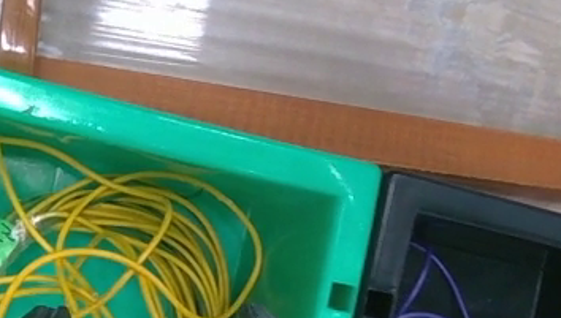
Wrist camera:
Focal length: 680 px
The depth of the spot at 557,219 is 0.19 m.
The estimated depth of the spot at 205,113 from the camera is 0.22 m.
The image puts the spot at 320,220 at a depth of 0.18 m.
